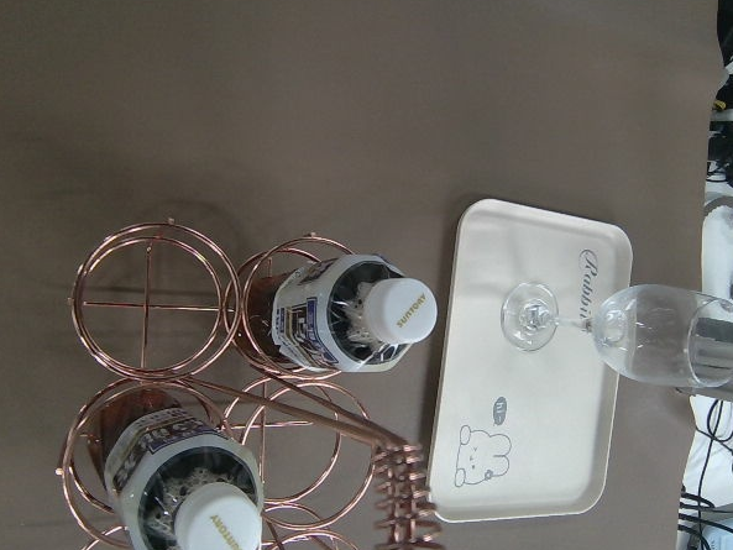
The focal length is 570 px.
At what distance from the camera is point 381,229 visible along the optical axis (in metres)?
0.514

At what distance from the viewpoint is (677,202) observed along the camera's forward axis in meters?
0.666

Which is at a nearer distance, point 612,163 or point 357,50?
point 357,50

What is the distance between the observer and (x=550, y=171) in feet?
1.934

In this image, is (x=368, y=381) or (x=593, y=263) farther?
(x=593, y=263)

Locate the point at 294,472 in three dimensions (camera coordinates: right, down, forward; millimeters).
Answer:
(-61, 168, 486)

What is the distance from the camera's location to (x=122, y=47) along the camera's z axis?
42.6 centimetres

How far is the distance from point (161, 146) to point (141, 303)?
120 mm

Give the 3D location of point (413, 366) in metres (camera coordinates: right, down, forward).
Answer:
(0.043, 0.085, 0.530)

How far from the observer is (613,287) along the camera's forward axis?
24.61 inches

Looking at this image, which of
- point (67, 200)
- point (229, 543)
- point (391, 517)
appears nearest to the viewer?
point (391, 517)

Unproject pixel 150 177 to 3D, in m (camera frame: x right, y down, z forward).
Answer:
(-0.163, -0.074, 0.435)

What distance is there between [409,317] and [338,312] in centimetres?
4.1

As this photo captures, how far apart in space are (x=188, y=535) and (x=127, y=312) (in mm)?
237

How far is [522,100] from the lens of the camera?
573mm

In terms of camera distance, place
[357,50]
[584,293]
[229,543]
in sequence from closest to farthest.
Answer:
[229,543]
[357,50]
[584,293]

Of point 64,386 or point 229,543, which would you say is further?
point 64,386

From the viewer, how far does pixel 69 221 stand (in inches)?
16.30

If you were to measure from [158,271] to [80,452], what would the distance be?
0.143 m

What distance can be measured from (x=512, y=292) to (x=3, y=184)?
1.437 feet

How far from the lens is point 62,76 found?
1.345 ft

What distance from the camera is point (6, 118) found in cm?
39.7

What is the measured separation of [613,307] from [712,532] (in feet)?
1.843
